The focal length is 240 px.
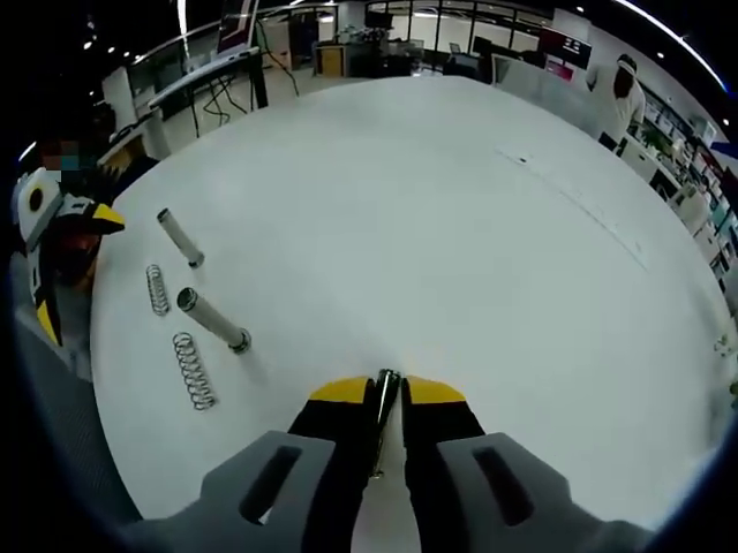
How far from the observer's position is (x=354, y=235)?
185 mm

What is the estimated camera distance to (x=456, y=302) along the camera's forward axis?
152 millimetres

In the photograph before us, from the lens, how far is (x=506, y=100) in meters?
0.532

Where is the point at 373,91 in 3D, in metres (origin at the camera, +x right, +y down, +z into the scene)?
(-0.009, -0.416, 0.448)

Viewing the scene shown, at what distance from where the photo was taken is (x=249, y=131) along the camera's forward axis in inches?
13.01

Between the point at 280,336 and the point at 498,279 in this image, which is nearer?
the point at 280,336

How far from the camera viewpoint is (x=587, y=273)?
167 millimetres

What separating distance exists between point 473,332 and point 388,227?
102mm

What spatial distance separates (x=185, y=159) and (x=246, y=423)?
0.441 metres

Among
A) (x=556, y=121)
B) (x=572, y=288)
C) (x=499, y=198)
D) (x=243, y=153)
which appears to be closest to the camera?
(x=572, y=288)

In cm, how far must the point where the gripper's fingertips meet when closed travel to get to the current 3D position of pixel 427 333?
3.9

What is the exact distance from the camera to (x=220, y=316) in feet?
0.355

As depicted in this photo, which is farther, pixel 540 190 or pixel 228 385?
pixel 540 190

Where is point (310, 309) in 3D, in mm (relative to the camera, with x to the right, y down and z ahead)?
(-42, 23, 149)

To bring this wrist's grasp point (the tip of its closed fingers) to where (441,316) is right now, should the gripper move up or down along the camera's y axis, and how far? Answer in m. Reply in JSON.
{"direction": "up", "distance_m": 0.035}

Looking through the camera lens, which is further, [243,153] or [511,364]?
[243,153]

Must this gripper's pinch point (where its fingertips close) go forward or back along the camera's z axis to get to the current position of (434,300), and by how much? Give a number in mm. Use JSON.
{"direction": "forward", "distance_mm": 28}

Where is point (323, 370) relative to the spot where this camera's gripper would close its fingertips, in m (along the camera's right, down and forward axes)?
(-0.034, -0.007, 0.001)

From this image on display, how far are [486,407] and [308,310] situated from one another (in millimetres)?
122

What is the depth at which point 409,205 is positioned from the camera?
8.15 inches

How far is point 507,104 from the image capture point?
502mm

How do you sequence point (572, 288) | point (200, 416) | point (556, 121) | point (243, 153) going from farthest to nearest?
point (556, 121)
point (243, 153)
point (572, 288)
point (200, 416)

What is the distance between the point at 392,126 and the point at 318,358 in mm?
332

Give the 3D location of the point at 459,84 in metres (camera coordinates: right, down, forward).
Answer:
(0.263, -0.604, 0.576)

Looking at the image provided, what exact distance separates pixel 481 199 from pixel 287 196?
0.616ft

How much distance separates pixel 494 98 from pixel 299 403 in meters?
0.803

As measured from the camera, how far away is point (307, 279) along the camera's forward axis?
161mm
